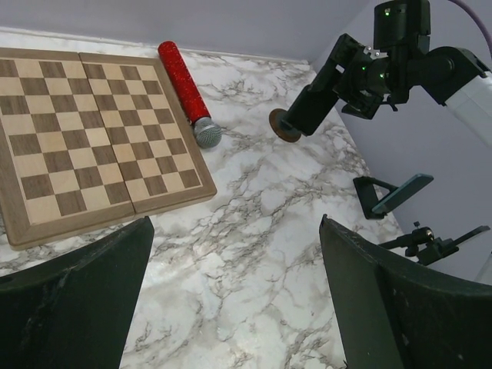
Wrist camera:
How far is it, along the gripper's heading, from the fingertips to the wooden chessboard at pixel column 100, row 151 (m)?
It's 0.239 meters.
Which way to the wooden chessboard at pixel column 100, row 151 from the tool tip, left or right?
Left, as far as I can tell.
